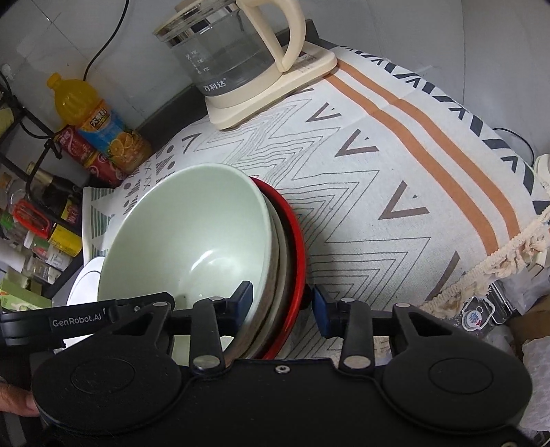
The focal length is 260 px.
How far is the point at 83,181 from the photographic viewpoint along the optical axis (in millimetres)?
458

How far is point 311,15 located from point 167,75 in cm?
32.6

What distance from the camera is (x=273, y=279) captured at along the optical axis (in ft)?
0.37

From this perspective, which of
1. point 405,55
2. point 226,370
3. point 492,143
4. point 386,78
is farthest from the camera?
point 405,55

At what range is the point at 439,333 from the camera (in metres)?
0.07

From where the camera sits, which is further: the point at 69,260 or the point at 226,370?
the point at 69,260

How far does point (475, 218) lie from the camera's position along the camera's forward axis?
0.17 meters

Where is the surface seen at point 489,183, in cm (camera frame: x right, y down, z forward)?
(19.0, -3.9, 17.6)

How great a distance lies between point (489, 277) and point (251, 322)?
7.99 inches

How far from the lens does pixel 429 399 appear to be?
38 mm

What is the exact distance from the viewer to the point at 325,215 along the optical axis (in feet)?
0.76

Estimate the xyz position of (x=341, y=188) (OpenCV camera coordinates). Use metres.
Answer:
(0.056, -0.036, 0.238)

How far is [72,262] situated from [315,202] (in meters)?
0.52

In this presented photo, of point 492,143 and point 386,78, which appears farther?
point 386,78

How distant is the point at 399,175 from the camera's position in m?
0.22

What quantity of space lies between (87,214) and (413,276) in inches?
20.48

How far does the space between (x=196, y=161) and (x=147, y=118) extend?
23.6 centimetres

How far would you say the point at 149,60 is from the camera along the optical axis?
37.1 centimetres

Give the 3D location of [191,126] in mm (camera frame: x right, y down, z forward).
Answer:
(-164, -180, 418)

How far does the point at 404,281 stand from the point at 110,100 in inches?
23.04

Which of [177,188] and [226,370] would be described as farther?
[177,188]

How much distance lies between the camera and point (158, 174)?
40.4cm

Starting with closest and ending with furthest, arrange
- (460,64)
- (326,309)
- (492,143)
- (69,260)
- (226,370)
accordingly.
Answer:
(226,370)
(326,309)
(492,143)
(69,260)
(460,64)
